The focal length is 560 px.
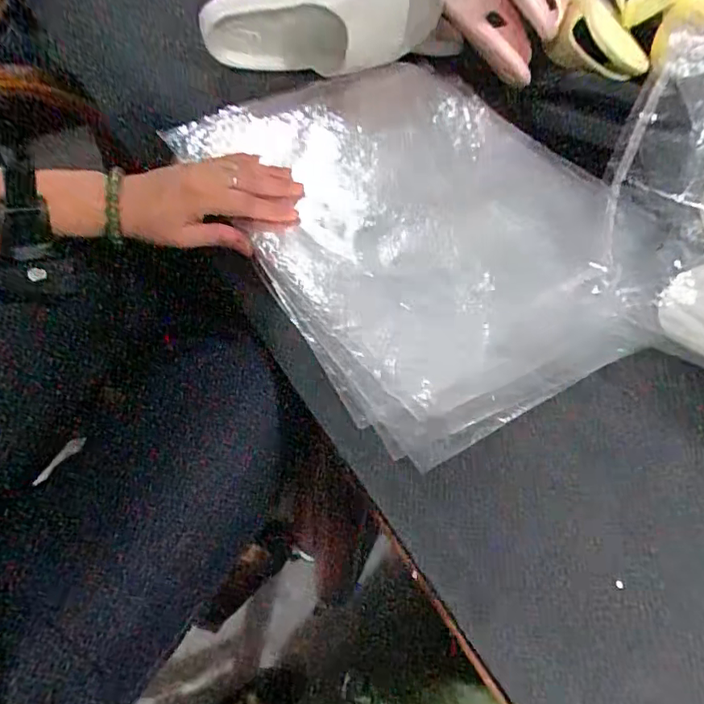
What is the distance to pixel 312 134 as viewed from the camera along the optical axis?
0.587m

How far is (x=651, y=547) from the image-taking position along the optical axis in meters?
0.403

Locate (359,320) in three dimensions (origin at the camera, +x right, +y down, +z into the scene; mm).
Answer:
(6, -22, 403)

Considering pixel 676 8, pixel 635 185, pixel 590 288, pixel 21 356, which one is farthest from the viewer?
pixel 676 8

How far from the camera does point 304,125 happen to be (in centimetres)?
58.7

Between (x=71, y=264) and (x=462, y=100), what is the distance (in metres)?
0.429

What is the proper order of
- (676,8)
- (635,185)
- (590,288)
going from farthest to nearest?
1. (676,8)
2. (590,288)
3. (635,185)

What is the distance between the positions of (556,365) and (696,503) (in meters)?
0.129

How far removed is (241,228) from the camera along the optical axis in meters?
0.491

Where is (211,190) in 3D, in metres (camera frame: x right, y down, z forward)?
(-0.122, -0.140, 0.482)

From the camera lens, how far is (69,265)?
466 millimetres

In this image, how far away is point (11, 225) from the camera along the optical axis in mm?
444

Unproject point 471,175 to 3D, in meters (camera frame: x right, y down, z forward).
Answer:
(0.117, -0.173, 0.545)

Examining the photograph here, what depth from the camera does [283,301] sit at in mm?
450

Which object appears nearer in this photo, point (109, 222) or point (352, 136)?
point (109, 222)

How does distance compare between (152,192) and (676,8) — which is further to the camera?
(676,8)

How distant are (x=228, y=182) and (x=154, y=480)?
0.935 feet

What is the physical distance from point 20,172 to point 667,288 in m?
0.487

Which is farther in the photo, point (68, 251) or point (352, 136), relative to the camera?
point (352, 136)

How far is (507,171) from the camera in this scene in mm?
530

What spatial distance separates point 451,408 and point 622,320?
14.0cm

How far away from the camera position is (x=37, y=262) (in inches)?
18.06

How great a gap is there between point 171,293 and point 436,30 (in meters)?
0.475
